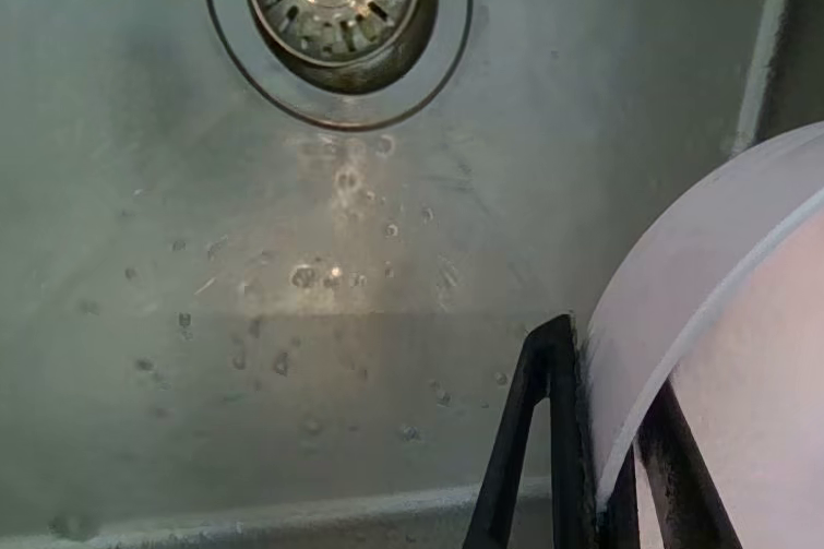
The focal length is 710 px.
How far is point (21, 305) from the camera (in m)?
0.304
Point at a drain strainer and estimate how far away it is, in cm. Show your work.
Position in the image: (344, 38)
Endpoints: (228, 50), (461, 50)
Apparent span = 461 - 228 = 233 px
Real span ≈ 10.5 cm
Depth = focal length × real span / apparent span = 710 × 10.5 / 233 = 32.0 cm
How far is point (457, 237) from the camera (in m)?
0.371
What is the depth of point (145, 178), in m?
0.307
